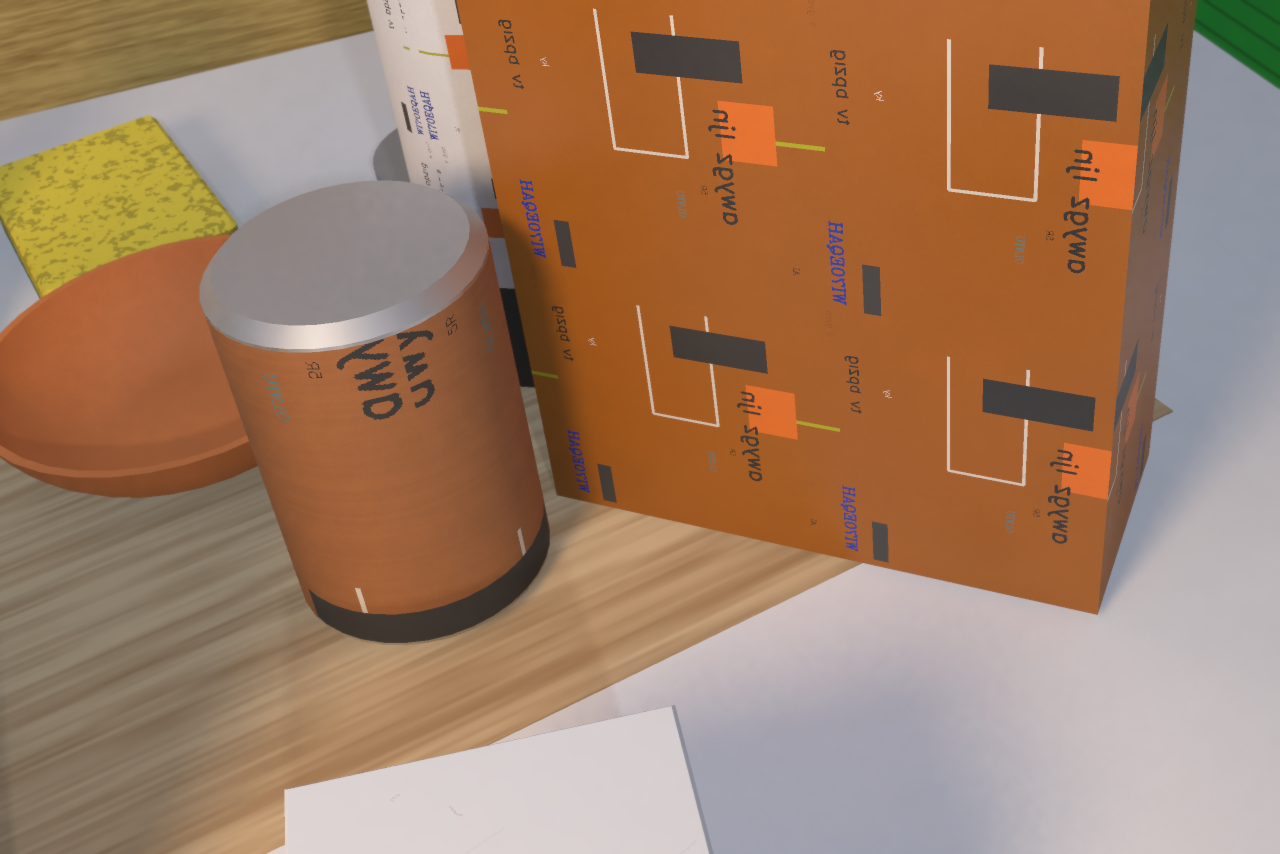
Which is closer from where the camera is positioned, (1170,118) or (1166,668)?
(1170,118)

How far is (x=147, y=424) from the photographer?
0.537 metres

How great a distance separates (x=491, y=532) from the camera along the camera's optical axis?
1.415ft

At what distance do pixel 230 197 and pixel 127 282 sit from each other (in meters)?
0.103

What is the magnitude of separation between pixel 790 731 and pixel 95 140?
1.331 feet

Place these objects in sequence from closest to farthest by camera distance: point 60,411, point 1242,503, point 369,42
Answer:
point 1242,503 < point 60,411 < point 369,42

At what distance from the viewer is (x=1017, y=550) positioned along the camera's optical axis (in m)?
0.423

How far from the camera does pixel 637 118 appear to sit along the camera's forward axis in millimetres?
387

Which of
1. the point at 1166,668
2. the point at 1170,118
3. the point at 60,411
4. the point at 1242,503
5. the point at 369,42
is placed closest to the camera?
the point at 1170,118

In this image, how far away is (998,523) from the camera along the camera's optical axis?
420 millimetres

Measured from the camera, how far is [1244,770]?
38.4cm

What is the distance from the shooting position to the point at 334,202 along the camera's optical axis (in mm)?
423

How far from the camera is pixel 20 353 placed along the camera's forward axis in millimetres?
540

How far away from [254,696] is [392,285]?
0.420 feet

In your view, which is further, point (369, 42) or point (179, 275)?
point (369, 42)

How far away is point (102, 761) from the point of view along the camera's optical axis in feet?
1.405

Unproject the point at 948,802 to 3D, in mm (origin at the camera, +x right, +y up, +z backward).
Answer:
(74, -90, -387)

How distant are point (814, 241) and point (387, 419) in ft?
0.370

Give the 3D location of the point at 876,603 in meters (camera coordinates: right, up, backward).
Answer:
(0.065, -0.048, -0.440)

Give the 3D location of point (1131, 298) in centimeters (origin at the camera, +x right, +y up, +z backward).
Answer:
(11.4, 3.0, -37.2)

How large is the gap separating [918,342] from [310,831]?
18.9 cm

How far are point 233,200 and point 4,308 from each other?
0.328 feet

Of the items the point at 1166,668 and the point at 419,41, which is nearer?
the point at 1166,668
